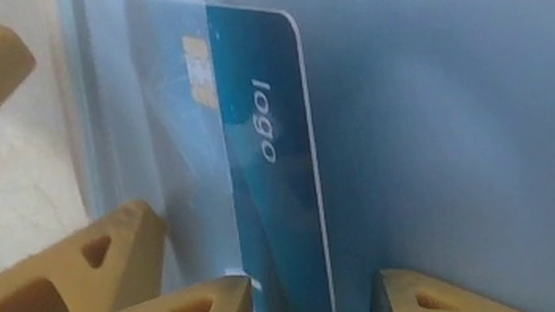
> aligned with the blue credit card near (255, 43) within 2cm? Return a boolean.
False
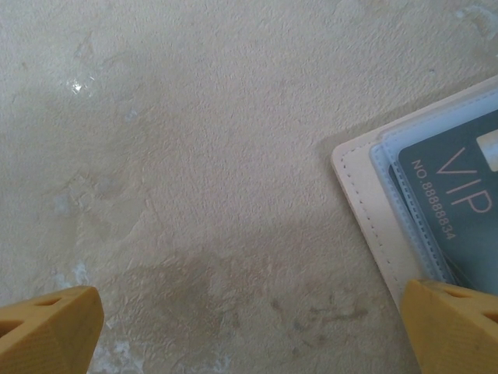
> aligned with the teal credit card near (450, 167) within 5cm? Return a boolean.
False
